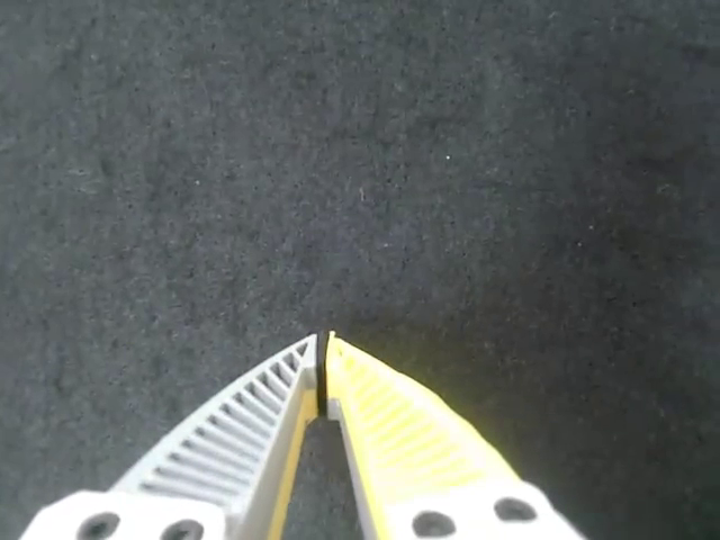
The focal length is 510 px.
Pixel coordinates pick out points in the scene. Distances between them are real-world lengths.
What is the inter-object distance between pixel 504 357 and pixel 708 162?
0.250 feet

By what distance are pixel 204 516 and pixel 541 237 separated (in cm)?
10.7

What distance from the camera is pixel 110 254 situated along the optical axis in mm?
143

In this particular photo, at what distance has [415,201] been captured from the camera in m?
0.141

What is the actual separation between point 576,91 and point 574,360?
73 mm

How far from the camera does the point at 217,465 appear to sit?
8.4cm

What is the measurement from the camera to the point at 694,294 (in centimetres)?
13.5

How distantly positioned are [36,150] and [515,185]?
135 mm

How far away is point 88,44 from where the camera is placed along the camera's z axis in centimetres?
15.0

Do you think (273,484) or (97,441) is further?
(97,441)

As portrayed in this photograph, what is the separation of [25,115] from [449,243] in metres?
0.127

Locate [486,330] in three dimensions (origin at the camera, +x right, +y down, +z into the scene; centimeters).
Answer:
(3.7, 1.7, 13.6)

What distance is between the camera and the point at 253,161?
144 mm

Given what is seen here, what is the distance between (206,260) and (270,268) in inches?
0.71

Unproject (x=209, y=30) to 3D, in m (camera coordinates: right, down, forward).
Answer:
(-0.040, -0.067, 0.149)

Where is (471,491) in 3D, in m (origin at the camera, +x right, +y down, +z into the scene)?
(0.018, 0.033, 0.075)

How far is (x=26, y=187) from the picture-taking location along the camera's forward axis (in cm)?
14.6

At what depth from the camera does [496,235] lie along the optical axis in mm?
139

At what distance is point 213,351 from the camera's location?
0.139 meters

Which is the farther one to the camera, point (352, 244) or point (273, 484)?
point (352, 244)

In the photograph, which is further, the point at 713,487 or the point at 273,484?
the point at 713,487
